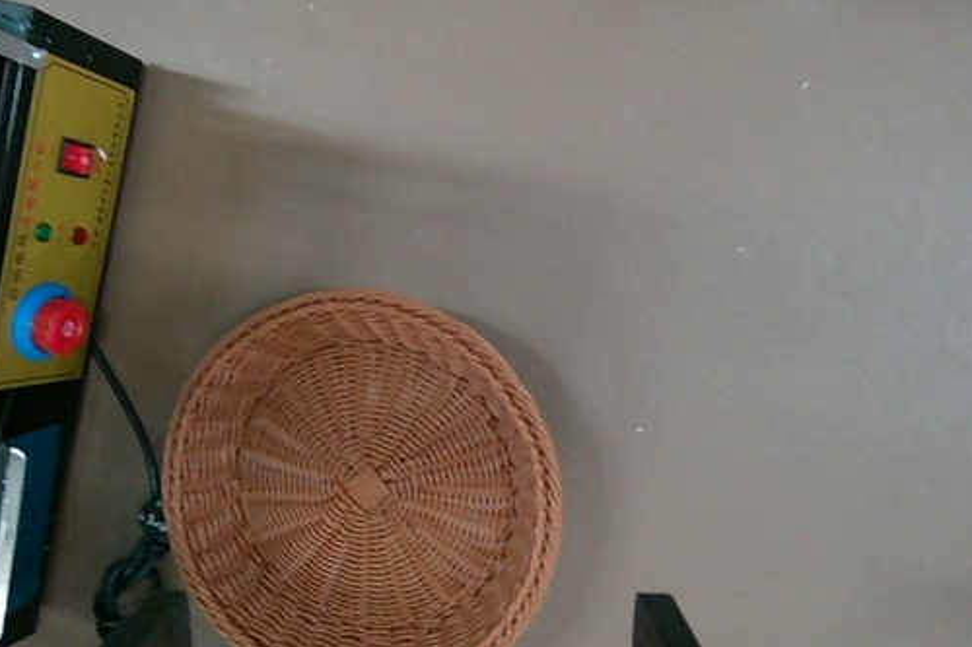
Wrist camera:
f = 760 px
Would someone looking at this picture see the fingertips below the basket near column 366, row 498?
yes
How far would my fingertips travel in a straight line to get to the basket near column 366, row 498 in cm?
40.6
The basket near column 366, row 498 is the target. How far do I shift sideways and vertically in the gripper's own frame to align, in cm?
6.5 left; 11.3 down
